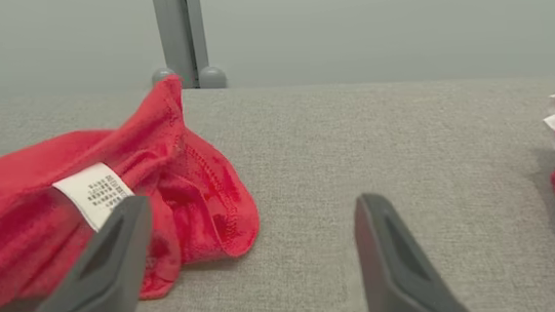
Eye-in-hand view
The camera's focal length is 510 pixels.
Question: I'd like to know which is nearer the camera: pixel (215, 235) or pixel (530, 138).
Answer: pixel (215, 235)

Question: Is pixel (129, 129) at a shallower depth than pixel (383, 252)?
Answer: No.

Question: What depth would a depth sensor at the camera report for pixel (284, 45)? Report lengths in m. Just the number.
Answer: 0.709

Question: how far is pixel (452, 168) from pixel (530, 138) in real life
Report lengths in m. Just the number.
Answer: 0.065

